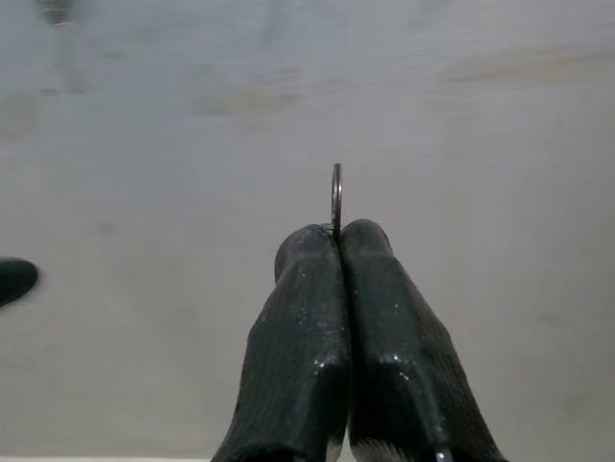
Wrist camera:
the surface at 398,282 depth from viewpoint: 6.8 cm
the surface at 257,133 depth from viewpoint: 44.5 cm
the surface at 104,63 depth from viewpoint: 43.4 cm
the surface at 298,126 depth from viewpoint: 43.6 cm
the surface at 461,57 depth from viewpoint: 38.2 cm
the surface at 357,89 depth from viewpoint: 41.0 cm
